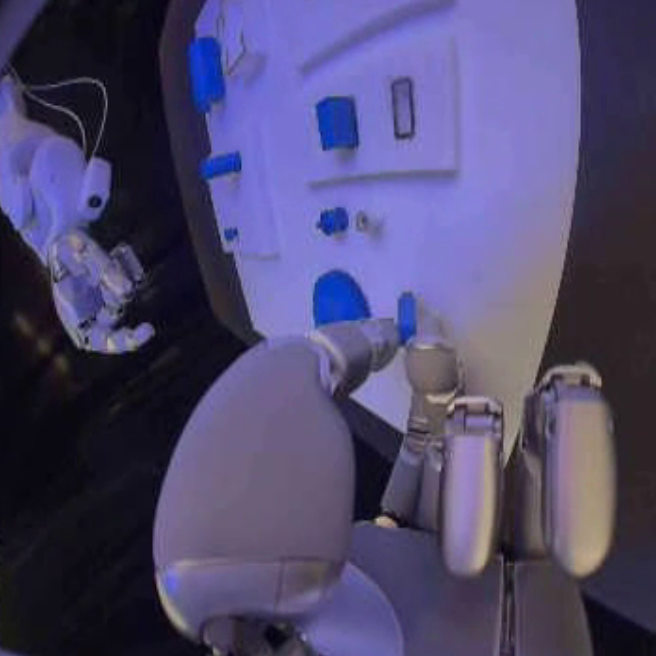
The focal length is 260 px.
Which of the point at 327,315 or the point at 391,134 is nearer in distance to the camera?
the point at 391,134

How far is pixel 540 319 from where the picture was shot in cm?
11.0

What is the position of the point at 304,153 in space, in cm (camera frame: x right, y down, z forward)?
(-2.1, -10.8, 18.7)

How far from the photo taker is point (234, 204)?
302 mm

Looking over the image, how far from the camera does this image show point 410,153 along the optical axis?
0.418 ft

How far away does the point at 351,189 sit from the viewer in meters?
0.172

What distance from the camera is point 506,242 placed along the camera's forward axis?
0.362 feet

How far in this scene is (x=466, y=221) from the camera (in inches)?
4.82

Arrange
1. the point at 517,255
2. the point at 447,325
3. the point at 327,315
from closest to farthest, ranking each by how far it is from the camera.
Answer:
the point at 517,255
the point at 447,325
the point at 327,315

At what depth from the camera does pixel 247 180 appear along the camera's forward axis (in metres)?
0.261

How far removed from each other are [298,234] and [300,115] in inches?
3.33

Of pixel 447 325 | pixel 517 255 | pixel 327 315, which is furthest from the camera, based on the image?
pixel 327 315

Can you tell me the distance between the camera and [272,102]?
0.191 metres

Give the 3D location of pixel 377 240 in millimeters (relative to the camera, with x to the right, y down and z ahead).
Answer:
(33, -49, 174)

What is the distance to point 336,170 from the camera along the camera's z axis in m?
0.171

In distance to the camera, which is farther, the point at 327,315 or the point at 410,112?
the point at 327,315

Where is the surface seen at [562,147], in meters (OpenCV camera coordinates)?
(0.098, -0.070, 0.075)

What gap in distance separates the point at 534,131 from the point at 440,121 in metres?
0.046

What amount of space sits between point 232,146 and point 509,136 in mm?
271

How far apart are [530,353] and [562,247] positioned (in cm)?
5.4

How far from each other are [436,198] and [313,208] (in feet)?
0.345

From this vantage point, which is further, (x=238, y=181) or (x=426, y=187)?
(x=238, y=181)

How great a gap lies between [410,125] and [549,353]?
0.421ft
